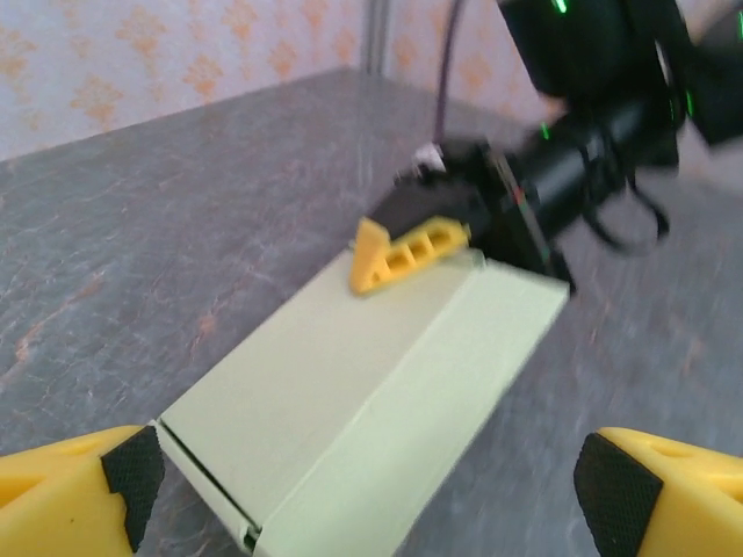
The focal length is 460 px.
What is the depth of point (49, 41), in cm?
46.3
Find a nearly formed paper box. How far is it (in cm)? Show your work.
Position in the image: (320, 435)
Edge pixels: (227, 529), (514, 270)
Size in the image = √((514 − 227)² + (529 − 270)²) = 387 px
Actual size ≈ 15.7 cm
Distance from the camera = focal length × actual size / size in the image = 460 × 15.7 / 387 = 18.7 cm
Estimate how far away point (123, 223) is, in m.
0.403
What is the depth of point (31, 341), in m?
0.296
